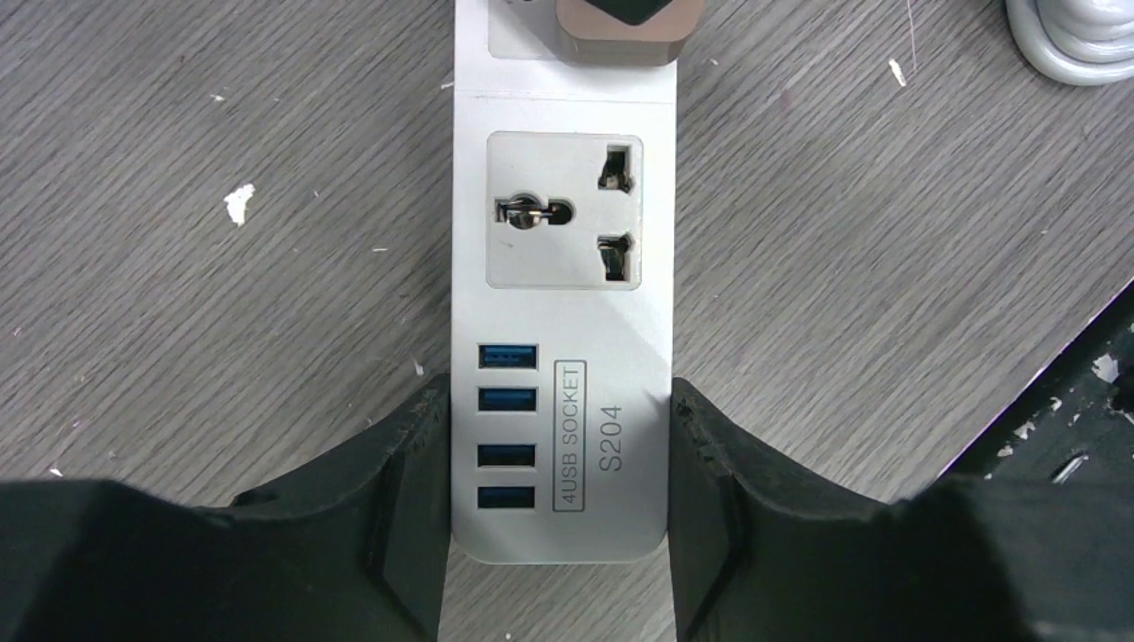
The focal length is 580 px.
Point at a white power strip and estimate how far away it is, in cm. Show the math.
Pixel: (564, 127)
Endpoints: (558, 562), (565, 63)
Apparent size = √((565 − 558)² + (562 − 63)²) = 499 px
Real size ≈ 10.8 cm
Depth = focal length × real size / apparent size = 580 × 10.8 / 499 = 12.6 cm
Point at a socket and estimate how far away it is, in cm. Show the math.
Pixel: (564, 199)
Endpoints: (487, 210), (641, 210)
Apparent size = 641 − 487 = 154 px
Real size ≈ 3.3 cm
Depth = focal length × real size / apparent size = 580 × 3.3 / 154 = 12.4 cm
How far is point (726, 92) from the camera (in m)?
0.159
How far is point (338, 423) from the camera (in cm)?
15.2
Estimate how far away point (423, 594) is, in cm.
11.0
